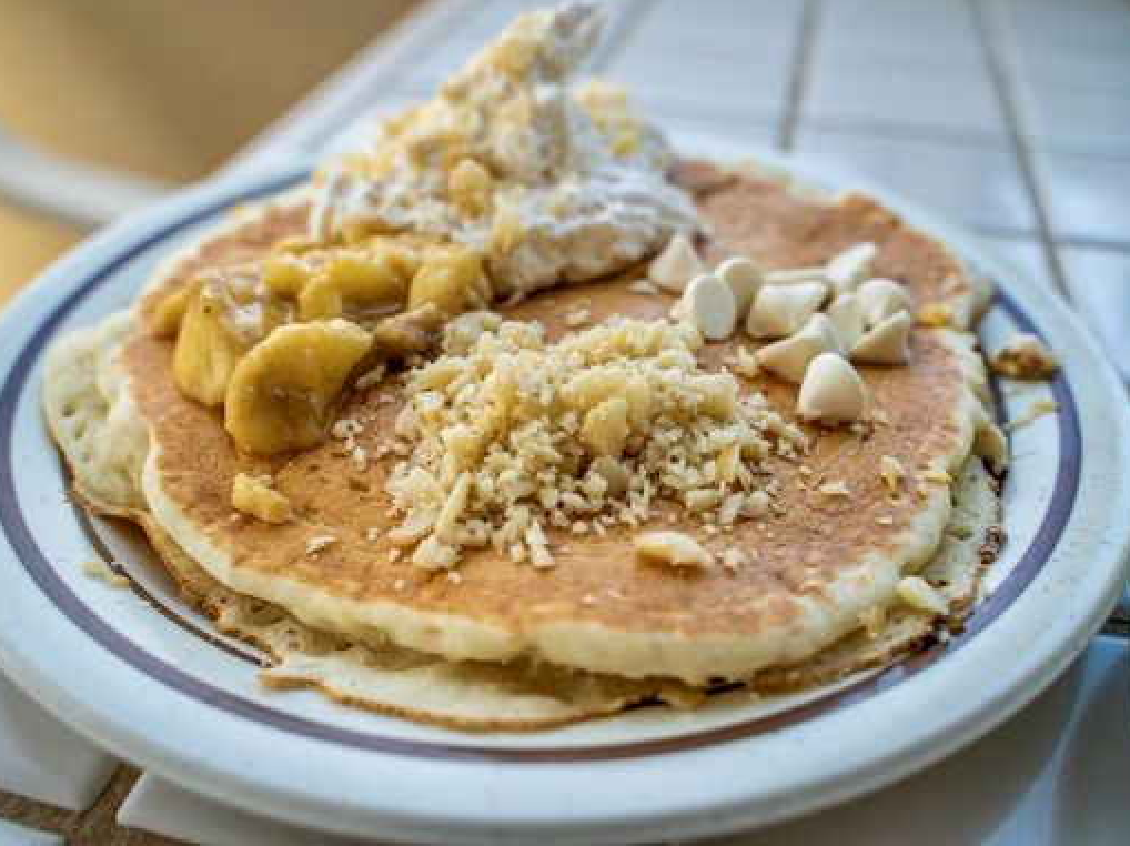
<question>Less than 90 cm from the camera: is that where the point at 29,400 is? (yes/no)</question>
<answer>Yes.</answer>
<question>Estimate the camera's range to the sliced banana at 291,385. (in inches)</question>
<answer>Depth: 13.4 in.</answer>
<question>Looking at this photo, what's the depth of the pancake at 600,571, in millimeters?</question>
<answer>Roughly 302 mm from the viewpoint.</answer>
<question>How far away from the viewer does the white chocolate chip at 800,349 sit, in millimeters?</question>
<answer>It's about 354 mm away.</answer>
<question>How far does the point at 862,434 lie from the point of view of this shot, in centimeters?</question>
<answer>Close to 34.1 cm.</answer>
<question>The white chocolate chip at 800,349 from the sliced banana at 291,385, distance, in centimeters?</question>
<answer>Estimated: 10.8 cm.</answer>
